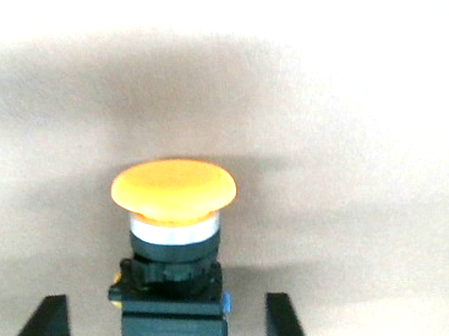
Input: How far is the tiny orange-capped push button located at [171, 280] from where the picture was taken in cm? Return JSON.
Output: {"value_cm": 14.7}
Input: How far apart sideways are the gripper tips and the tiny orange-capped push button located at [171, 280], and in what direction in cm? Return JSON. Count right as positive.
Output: {"right_cm": 0.3}
